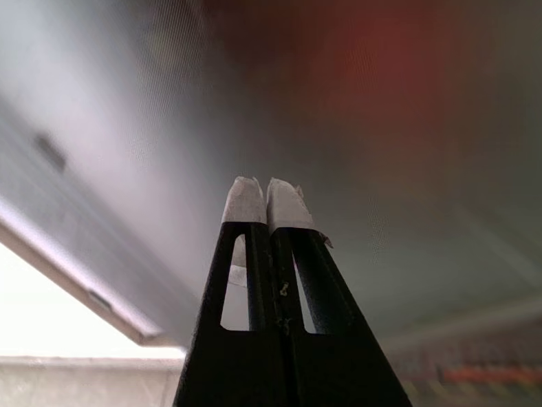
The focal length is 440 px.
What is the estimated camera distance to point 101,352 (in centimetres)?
148.0

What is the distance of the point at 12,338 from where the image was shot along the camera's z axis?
1.506m

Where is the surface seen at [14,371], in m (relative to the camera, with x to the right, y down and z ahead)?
(-1.060, 0.696, 1.728)

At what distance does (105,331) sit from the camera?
51.53 inches

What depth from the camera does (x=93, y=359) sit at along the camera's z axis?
1534mm

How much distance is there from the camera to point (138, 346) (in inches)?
54.17

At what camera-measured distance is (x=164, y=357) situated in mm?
1410

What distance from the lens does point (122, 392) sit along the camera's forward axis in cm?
151.3

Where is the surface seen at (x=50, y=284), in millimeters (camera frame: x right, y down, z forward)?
(-573, 209, 1104)

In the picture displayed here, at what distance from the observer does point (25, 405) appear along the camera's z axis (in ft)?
5.290

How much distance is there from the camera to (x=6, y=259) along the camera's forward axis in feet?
3.324
